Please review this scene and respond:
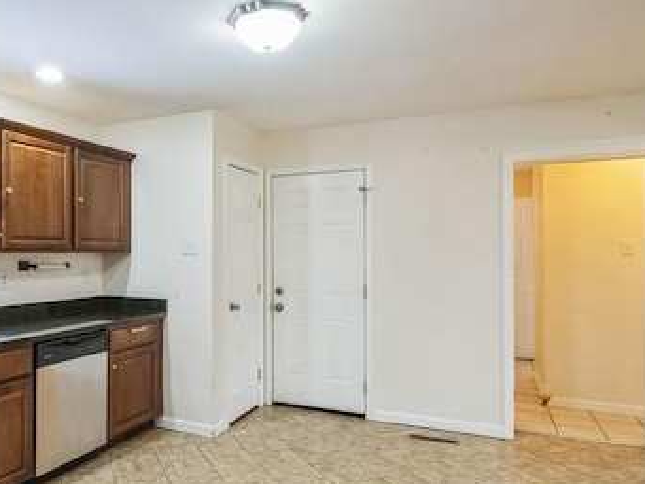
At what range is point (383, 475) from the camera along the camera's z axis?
336cm

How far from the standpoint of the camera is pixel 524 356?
731 cm

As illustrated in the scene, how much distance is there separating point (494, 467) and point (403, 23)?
8.95 feet

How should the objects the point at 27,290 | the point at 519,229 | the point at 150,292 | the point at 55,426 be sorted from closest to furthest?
the point at 55,426 < the point at 27,290 < the point at 150,292 < the point at 519,229

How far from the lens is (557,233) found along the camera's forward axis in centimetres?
528

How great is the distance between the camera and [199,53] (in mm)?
2798

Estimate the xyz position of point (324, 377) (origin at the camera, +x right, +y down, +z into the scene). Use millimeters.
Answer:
(-20, 1163, 4630)

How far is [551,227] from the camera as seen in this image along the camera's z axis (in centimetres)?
530

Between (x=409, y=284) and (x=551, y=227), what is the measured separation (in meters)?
1.67

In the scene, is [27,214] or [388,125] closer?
[27,214]

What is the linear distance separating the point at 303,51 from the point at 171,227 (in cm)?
175

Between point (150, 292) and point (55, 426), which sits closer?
point (55, 426)

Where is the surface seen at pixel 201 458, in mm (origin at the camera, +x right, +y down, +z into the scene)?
(-814, 1437, 3408)

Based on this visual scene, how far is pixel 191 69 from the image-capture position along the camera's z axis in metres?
3.02

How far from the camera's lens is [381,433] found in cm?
414

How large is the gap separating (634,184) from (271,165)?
306 centimetres

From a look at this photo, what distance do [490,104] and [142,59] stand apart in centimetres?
259

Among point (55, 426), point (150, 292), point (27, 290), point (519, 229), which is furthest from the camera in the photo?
point (519, 229)

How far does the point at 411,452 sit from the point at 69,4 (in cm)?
340

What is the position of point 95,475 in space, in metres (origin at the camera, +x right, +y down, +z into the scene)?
(-1.38, 1.43, 3.01)

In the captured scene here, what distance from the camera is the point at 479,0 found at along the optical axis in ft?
8.11

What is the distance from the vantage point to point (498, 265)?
4229 millimetres

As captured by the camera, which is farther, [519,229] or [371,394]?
[519,229]
